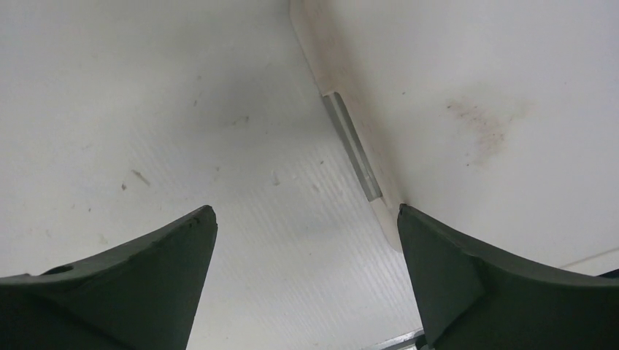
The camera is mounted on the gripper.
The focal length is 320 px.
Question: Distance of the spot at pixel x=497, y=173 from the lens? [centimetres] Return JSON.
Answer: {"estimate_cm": 23.2}

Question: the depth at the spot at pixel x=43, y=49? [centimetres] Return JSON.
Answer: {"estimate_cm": 19.7}

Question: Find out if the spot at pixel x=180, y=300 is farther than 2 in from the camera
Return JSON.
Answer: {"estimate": true}

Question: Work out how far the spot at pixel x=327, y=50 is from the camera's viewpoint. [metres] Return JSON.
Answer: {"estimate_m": 0.200}

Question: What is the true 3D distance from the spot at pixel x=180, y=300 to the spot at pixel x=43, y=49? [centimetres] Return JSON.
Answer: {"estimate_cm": 19.6}

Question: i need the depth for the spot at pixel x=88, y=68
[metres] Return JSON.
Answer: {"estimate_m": 0.201}

